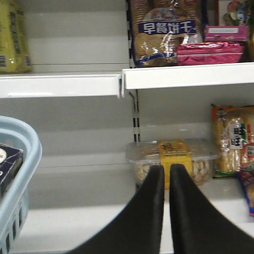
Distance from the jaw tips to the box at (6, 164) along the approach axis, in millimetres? The box at (6, 164) is 140 mm ahead.
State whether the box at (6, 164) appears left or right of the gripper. Left, that's it.
